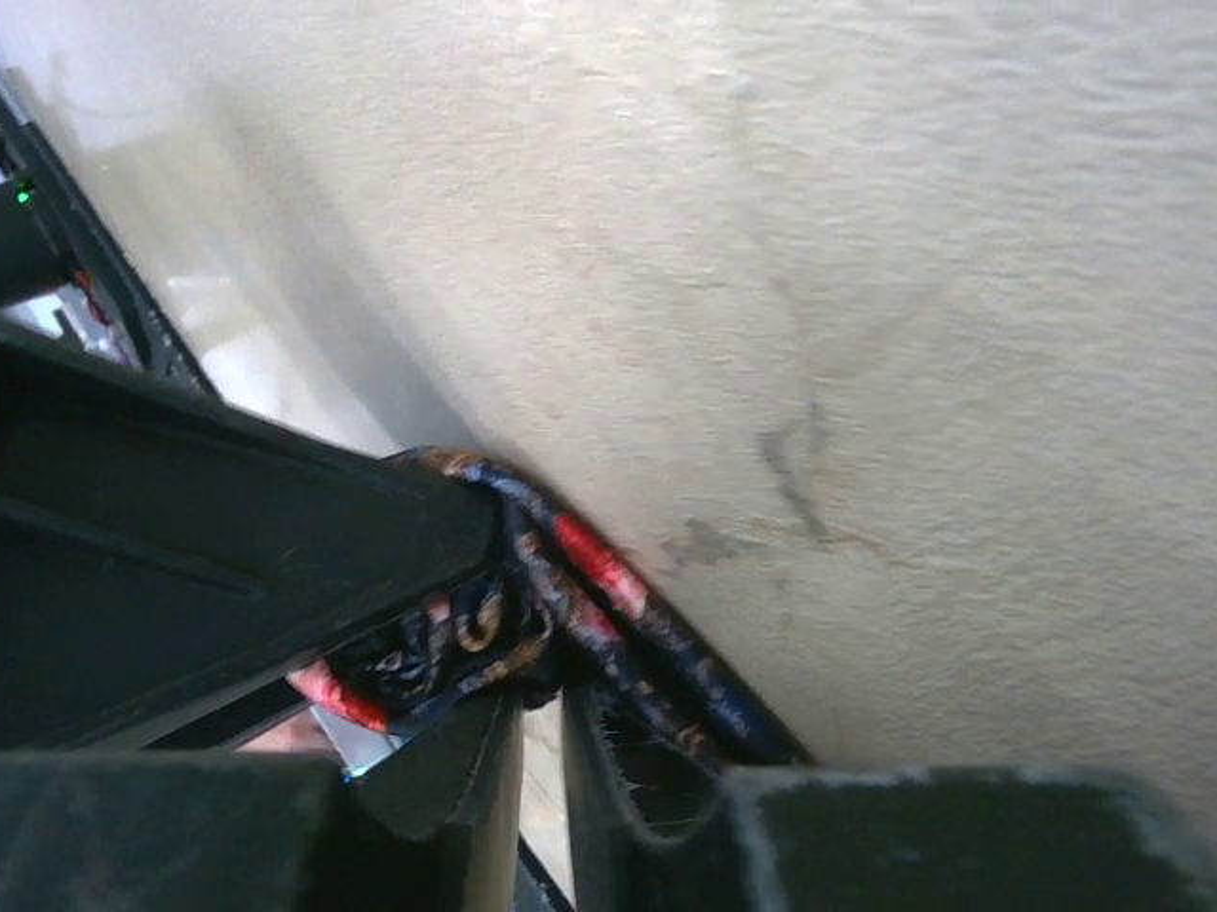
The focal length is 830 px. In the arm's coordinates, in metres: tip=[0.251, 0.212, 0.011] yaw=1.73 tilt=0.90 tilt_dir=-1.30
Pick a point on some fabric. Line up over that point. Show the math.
Fabric: pixel (556, 618)
Where the gripper would land: (576, 641)
Gap right in the picture ≈ 0.005 m (as if seen from straight overhead; perspective puts the point's pixel left of the landing spot)
Gap up in the picture ≈ 0.025 m
Picture right, in the arm's axes = (cos(yaw), sin(yaw)) = (cos(1.73), sin(1.73)) = (-0.159, 0.987)
Picture up, in the arm's axes = (-sin(yaw), cos(yaw)) = (-0.987, -0.159)
Move = gap right × picture right + gap up × picture up = 0.005 × (-0.159, 0.987) + 0.025 × (-0.987, -0.159) = (-0.025, 0.001) m
New position = tip + move = (0.251, 0.212) + (-0.025, 0.001) = (0.226, 0.213) m
Distance to move = √((-0.025)² + 0.001²) = 0.025 m
Lined up already (within 0.02 m)? 0.025 ≥ 0.02, so no
